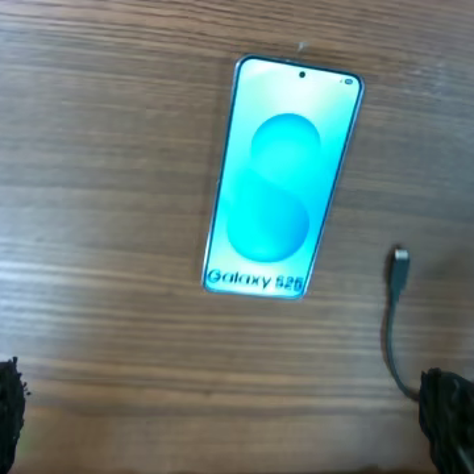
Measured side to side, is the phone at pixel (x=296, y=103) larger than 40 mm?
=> Yes
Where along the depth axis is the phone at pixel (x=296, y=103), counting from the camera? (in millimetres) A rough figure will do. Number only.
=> 231
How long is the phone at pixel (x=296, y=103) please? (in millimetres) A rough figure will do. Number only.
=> 143
